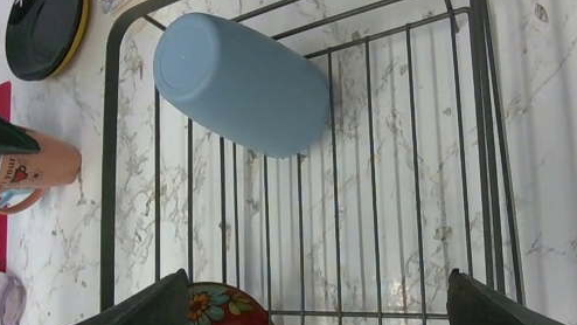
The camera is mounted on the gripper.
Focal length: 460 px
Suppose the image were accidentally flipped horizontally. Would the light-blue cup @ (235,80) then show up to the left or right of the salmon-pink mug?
left

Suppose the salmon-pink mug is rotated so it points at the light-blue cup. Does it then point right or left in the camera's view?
right

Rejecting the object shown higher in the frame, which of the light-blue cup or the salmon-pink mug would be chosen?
the salmon-pink mug

